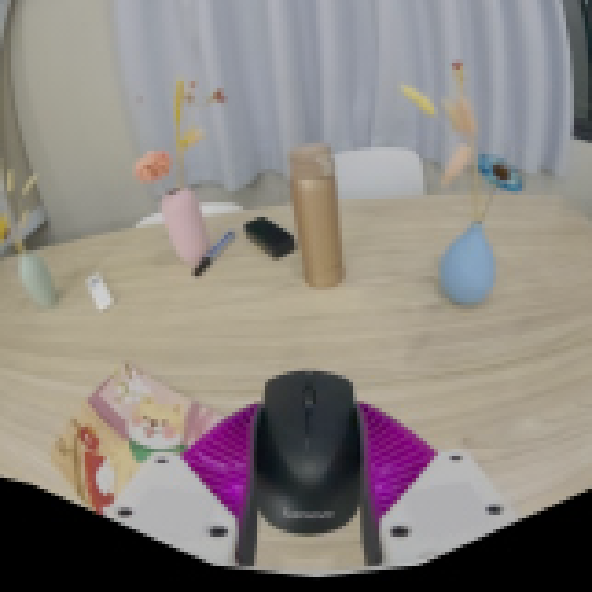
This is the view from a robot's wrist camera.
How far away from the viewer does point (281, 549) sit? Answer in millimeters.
~231mm
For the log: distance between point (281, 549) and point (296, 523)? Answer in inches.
~7.9in
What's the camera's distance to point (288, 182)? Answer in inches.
~43.4in
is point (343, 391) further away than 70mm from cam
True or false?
true
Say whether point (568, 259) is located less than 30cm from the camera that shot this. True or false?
false
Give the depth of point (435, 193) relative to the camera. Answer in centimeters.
~113.9cm
